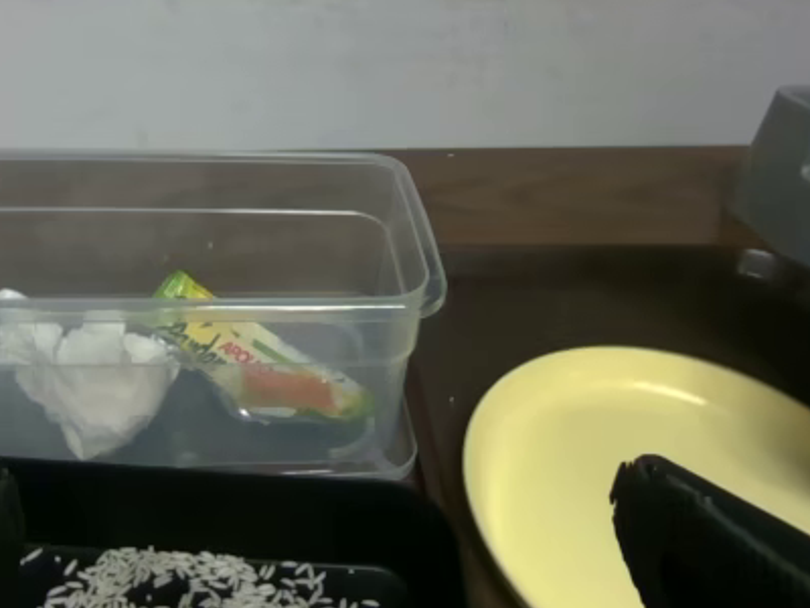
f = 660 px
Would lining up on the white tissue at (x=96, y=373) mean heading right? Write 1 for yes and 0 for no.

0

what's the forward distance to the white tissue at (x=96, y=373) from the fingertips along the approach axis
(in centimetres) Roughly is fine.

~14 cm

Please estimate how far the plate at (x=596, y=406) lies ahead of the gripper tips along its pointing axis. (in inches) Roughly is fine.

~8 in

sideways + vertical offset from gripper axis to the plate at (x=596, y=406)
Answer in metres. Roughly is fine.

0.15 m right / 0.14 m down

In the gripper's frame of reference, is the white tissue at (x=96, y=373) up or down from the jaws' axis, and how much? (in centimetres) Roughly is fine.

8 cm down

